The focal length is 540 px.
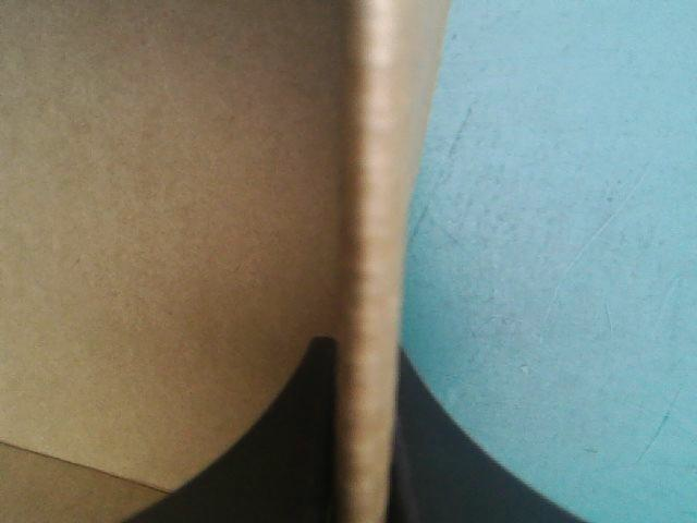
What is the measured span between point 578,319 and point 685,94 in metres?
0.122

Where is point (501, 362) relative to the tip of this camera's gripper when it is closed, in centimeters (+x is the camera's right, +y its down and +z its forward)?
(7.4, 3.0, 14.3)

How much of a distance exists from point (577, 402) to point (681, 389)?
48mm

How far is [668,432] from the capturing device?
257mm

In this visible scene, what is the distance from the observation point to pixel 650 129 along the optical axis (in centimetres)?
26.5

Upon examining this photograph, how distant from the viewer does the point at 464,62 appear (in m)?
0.275

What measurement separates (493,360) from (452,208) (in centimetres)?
7.7

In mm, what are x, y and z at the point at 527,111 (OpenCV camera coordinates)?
(90, -62, 271)

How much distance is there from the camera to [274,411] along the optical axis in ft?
0.281

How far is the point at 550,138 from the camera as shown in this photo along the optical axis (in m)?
0.269

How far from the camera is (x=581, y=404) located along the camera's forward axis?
0.856ft

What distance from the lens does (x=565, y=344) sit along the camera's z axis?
26.3 centimetres

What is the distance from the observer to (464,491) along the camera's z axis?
66mm

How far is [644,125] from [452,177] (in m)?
0.095

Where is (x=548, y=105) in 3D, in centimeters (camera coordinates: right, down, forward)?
(10.0, -6.5, 27.0)

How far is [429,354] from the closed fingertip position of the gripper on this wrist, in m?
0.154

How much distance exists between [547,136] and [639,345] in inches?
4.34

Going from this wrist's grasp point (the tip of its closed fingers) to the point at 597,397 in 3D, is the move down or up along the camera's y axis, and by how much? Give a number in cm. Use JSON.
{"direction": "down", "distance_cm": 4.5}

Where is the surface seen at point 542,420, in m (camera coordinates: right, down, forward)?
(0.094, 0.089, 0.262)

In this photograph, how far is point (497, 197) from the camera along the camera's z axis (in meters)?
0.270

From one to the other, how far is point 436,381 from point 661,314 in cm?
11.2

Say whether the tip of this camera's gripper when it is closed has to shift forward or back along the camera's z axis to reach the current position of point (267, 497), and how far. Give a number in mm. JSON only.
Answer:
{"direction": "back", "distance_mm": 59}
